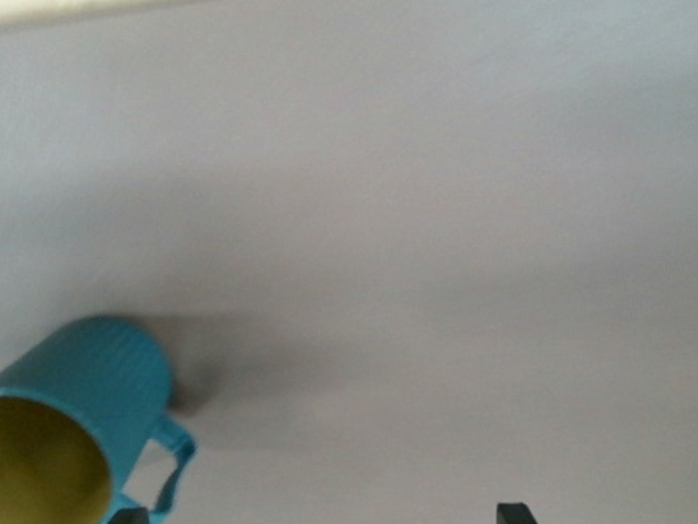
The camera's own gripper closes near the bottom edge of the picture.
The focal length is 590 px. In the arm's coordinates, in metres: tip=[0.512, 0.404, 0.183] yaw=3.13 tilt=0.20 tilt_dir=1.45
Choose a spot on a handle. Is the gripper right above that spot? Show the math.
Handle: pixel (170, 435)
Where the gripper would land: (348, 309)
Error right in the image: about -0.097 m
Error up in the image: about -0.060 m
Image right, in the arm's axes = (cos(yaw), sin(yaw)) = (cos(3.13), sin(3.13)) = (-1.000, 0.012)
Image up, in the arm's axes = (-sin(yaw), cos(yaw)) = (-0.012, -1.000)
Move = error right * image right + error up * image up = -0.097 * (-1.000, 0.012) + (-0.060) * (-0.012, -1.000) = (0.098, 0.059) m
Goal = tip + move = (0.512, 0.404) + (0.098, 0.059) = (0.610, 0.463) m
Distance to move = sqrt(0.098^2 + 0.059^2) = 0.114 m
Lined up (within 0.02 m)? 0.114 >= 0.02, so no
